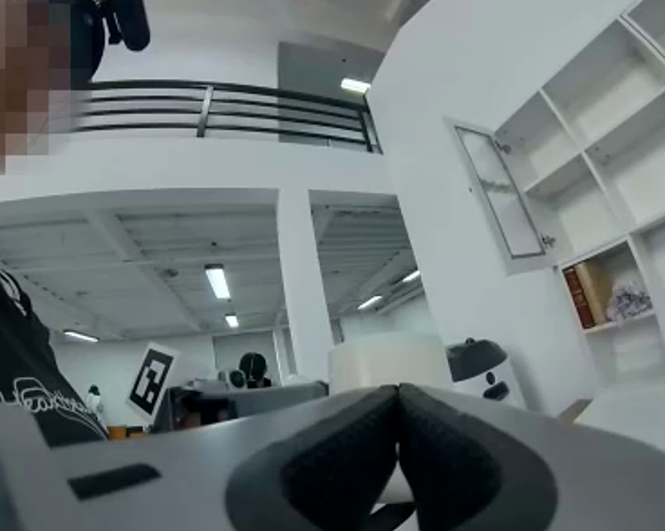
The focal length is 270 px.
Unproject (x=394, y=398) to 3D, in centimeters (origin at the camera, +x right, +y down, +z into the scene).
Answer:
(2.3, 5.3, 10.0)

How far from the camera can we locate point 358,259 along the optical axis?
398.9 centimetres

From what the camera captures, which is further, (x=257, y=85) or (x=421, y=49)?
(x=257, y=85)

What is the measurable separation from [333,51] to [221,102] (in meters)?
1.967

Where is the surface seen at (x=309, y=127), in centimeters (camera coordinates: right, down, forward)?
(-28.2, -144.7, 273.9)

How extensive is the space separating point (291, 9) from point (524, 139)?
3.757 m

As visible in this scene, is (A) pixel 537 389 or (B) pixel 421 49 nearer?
(A) pixel 537 389

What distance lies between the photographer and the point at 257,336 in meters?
6.479

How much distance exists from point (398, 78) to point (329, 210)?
4.378ft

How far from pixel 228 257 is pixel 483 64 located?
3045mm

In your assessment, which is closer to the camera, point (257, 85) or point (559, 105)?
point (559, 105)

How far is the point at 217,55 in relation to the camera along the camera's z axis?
108.24 inches

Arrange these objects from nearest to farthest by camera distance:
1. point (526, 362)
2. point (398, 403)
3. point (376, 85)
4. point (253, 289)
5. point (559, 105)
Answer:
point (398, 403)
point (559, 105)
point (526, 362)
point (376, 85)
point (253, 289)

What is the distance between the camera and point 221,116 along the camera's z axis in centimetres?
235.0

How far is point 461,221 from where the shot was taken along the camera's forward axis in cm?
152.3

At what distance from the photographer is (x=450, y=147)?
1541 millimetres

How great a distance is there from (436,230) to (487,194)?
1.004 metres

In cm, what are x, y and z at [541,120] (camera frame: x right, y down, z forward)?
(87.6, -64.6, 86.6)

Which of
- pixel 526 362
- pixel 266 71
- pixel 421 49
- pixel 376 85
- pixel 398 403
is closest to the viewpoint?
pixel 398 403

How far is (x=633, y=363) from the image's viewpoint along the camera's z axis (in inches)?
24.21

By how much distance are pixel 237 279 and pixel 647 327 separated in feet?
13.764

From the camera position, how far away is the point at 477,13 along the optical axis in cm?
113.5

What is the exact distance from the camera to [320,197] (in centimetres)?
211.2
